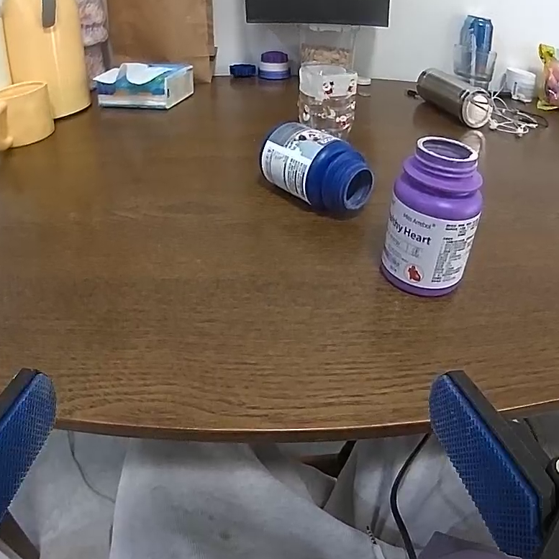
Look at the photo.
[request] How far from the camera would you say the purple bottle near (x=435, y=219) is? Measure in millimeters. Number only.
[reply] 255
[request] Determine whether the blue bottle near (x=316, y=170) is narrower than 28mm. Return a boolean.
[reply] False
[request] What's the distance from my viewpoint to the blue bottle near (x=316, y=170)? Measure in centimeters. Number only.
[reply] 35.6
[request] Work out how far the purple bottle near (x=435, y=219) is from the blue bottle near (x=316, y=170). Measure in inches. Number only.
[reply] 4.9
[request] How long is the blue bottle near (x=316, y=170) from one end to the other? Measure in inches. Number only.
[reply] 4.2
